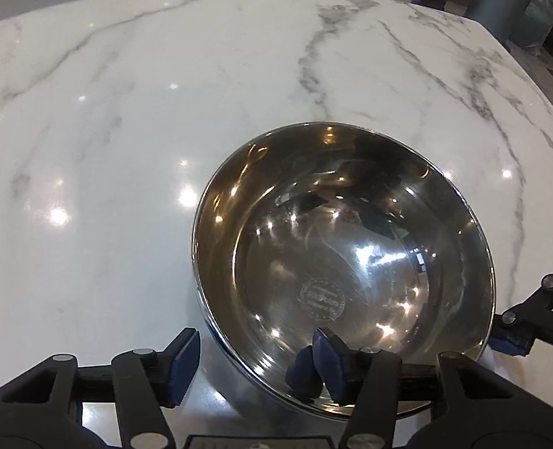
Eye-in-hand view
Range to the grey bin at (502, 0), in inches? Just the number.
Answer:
46.7
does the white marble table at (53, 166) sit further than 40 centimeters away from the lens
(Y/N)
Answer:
N
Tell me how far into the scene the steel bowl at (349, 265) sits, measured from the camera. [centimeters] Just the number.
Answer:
18.5
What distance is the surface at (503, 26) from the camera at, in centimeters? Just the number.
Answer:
129.5
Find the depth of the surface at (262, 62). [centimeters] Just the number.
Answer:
29.8
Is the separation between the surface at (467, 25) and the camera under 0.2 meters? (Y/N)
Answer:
N
